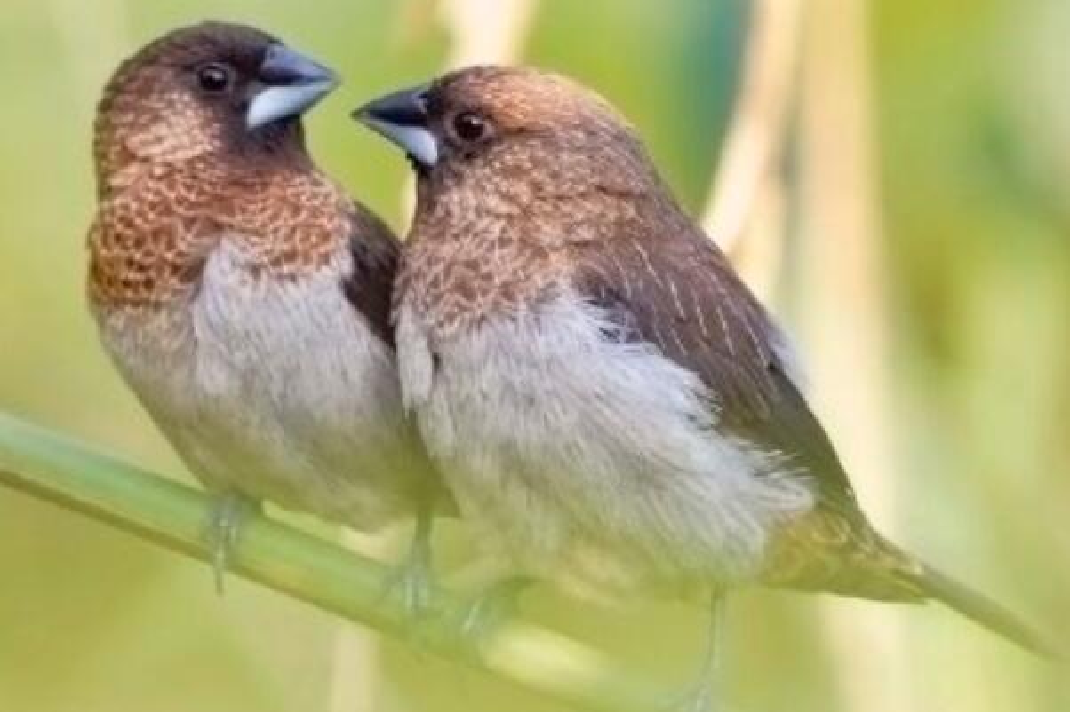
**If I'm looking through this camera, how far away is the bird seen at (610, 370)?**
around 40.2 centimeters

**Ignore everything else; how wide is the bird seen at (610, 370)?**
around 4.3 centimeters

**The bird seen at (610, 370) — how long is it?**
around 10.2 centimeters

